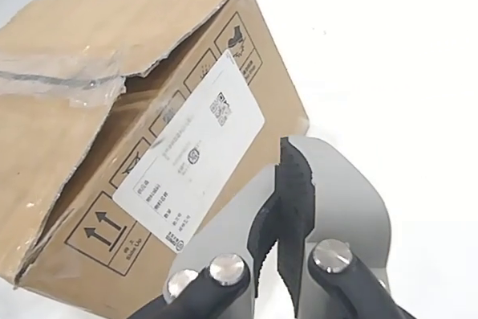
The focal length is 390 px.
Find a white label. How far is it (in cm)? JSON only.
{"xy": [168, 192], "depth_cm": 25.2}
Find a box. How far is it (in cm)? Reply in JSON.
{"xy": [62, 124], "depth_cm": 23.0}
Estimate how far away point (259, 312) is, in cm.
30.3
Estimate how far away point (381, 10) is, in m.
0.462
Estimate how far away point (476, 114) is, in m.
0.334
